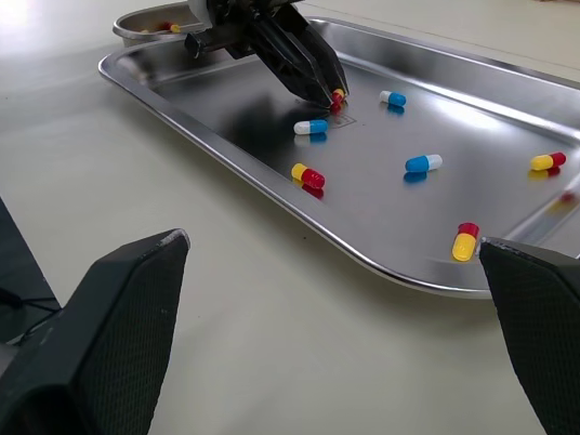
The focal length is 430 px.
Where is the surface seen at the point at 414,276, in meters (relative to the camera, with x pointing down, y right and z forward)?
(0.018, 0.038, 0.126)

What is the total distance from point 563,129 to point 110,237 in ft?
0.851

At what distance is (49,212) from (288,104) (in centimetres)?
16.4

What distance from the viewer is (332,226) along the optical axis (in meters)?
0.146

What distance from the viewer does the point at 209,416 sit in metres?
0.124

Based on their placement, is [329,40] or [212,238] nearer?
[212,238]

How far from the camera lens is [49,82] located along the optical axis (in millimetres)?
348

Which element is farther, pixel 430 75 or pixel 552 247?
pixel 430 75

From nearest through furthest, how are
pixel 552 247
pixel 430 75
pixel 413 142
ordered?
pixel 552 247, pixel 413 142, pixel 430 75

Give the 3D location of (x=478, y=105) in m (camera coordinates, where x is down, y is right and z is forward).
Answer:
(-0.076, 0.129, 0.284)

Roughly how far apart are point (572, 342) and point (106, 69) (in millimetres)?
295

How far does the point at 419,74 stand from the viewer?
0.319 metres

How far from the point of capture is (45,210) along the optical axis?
20.7cm

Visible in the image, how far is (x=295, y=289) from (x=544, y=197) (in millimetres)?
134

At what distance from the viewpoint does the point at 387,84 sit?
319 mm

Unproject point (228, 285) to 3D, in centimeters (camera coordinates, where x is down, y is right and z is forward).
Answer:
(2.6, -2.4, 16.6)

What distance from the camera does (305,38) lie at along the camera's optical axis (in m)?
0.286

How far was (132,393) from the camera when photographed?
0.069m

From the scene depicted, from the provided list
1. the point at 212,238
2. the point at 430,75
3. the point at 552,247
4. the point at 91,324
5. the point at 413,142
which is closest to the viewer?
the point at 91,324

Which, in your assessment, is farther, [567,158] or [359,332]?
[567,158]

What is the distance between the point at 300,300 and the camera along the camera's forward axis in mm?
159
